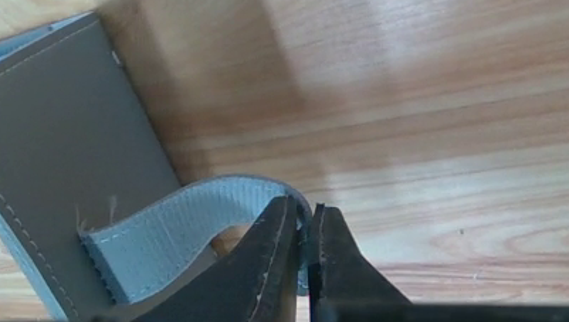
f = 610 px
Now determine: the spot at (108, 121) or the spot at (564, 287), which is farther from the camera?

the spot at (108, 121)

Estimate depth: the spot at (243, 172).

19.3 cm

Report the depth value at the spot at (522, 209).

15.3 cm

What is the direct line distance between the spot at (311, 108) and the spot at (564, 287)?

8.3 cm

